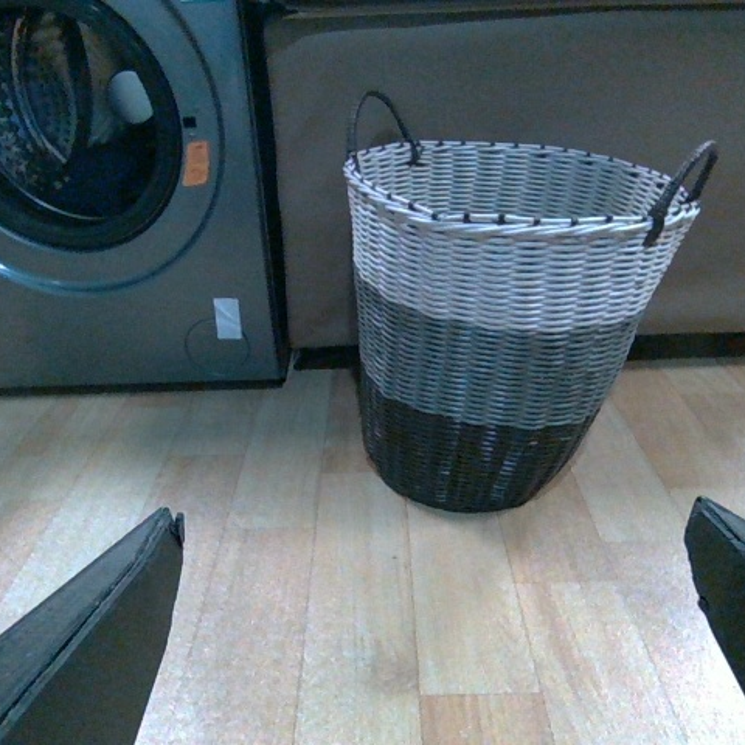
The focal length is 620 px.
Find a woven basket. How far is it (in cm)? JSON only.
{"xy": [512, 263], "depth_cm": 64.2}
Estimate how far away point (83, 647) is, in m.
0.076
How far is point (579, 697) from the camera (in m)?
0.607
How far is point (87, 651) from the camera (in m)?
0.076
